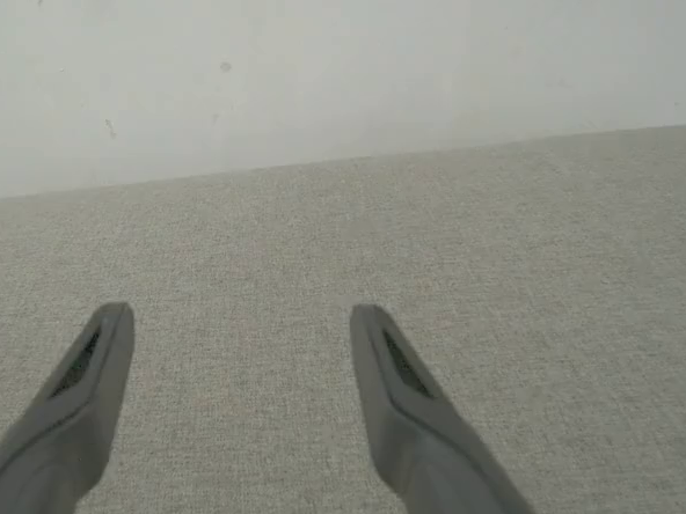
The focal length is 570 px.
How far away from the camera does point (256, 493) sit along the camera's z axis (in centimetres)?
20.8

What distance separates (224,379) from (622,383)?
16.5cm

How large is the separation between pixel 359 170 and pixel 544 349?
0.687 feet

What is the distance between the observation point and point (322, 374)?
0.254m

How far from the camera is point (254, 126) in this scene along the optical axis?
57.7cm

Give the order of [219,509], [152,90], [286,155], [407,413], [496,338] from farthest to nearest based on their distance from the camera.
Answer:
[286,155], [152,90], [496,338], [219,509], [407,413]

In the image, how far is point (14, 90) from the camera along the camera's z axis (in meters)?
0.512

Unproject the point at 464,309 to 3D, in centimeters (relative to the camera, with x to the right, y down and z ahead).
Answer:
(5.7, 2.6, 29.0)

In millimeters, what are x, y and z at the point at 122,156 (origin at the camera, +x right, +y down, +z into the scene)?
(-232, -105, 573)

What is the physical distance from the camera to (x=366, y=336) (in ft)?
0.338

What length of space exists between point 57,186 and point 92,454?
57.9 centimetres

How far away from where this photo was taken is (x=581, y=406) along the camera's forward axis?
0.803ft

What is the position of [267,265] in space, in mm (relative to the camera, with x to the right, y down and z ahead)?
(-43, 5, 320)

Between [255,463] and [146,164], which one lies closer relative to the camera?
[255,463]

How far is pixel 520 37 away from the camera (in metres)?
0.564

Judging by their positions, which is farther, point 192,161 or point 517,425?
point 192,161

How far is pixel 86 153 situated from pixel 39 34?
0.126 metres

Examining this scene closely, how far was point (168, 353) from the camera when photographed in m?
0.261

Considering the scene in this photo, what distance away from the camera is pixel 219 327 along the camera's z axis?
277 mm

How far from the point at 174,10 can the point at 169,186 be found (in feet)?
0.600

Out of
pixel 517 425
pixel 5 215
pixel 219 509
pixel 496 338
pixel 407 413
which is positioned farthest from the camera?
pixel 5 215

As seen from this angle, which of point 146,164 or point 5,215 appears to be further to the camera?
point 146,164

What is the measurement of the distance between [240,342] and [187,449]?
61mm
